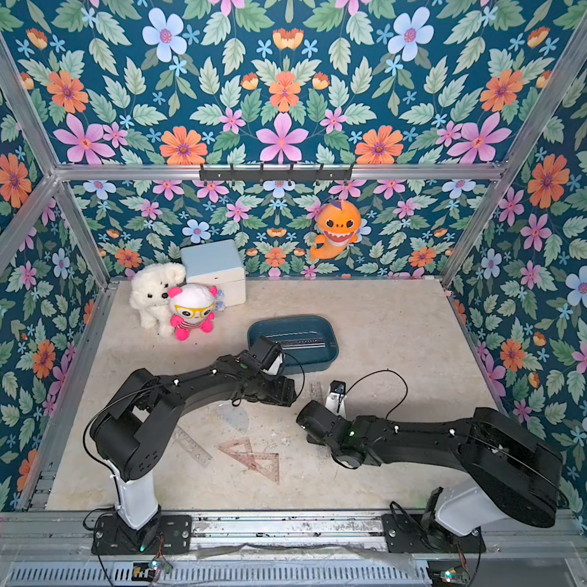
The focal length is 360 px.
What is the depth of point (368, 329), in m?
1.099
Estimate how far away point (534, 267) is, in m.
0.884
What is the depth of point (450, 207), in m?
1.059
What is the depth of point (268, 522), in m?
0.772
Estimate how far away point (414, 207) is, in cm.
105.9
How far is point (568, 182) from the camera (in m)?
0.785
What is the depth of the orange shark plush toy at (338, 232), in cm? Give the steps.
Endpoints: (319, 229), (357, 236)
True size ~ 10.8 cm
Size in pixels = sqrt((357 - 319)**2 + (236 - 229)**2) = 39 px
Distance = focal length * true size / size in pixels = 360 * 10.8 / 39 = 99.7 cm
